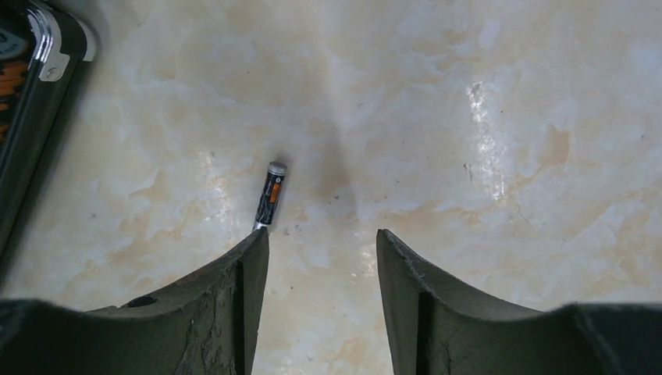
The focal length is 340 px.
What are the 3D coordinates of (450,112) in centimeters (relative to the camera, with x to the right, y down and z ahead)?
(5.9, -3.8, 16.7)

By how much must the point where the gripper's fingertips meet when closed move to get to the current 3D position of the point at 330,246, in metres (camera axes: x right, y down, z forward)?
(0.004, 0.012, 0.042)

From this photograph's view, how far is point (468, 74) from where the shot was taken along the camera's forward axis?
0.162 metres

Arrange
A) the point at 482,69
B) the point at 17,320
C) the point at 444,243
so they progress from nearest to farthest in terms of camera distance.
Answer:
1. the point at 17,320
2. the point at 482,69
3. the point at 444,243

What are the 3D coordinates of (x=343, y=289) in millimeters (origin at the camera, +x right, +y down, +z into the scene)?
(7, 58, 198)

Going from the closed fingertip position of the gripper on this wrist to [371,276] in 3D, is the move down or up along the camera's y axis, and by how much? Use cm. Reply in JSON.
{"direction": "down", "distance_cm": 2.9}

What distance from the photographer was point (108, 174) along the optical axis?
192 millimetres

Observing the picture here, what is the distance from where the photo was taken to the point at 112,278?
0.688 ft

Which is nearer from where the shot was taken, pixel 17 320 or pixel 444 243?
pixel 17 320

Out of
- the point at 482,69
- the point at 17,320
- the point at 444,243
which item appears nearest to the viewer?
the point at 17,320

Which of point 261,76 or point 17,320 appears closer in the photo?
point 17,320

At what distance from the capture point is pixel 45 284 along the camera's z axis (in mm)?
215

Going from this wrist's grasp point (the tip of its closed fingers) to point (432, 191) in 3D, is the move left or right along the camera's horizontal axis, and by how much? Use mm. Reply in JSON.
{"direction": "right", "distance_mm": 57}

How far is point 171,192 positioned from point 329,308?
0.114m

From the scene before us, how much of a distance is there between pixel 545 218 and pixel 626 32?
0.092 m

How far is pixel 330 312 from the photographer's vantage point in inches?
7.97

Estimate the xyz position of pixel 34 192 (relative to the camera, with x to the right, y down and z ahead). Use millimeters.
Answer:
(-172, 2, 194)

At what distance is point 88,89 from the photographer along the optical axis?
180 millimetres

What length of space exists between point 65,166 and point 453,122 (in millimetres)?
217

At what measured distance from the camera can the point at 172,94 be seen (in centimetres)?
17.6

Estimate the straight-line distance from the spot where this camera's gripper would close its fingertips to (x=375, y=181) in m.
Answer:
0.048

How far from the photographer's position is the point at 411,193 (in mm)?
179

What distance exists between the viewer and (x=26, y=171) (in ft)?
0.554

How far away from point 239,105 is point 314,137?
0.042 meters

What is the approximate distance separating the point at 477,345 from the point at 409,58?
142mm

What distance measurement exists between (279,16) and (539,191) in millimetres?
157
